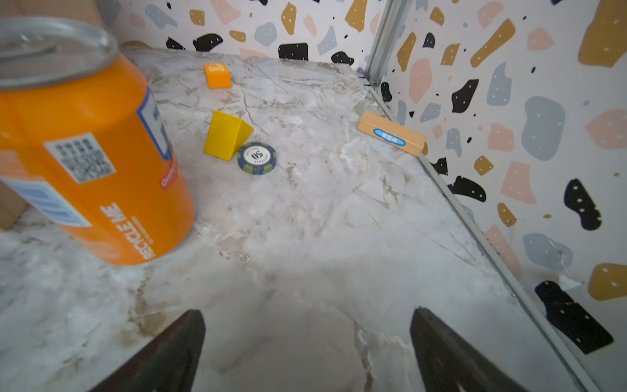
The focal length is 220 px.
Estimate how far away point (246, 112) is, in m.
0.280
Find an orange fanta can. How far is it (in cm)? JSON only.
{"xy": [88, 158], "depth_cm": 8.6}
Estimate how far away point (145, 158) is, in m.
0.103
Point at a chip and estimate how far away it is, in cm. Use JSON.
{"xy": [255, 154], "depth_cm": 22.9}
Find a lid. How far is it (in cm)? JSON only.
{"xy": [53, 51], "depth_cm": 8.2}
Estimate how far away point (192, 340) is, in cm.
8.7
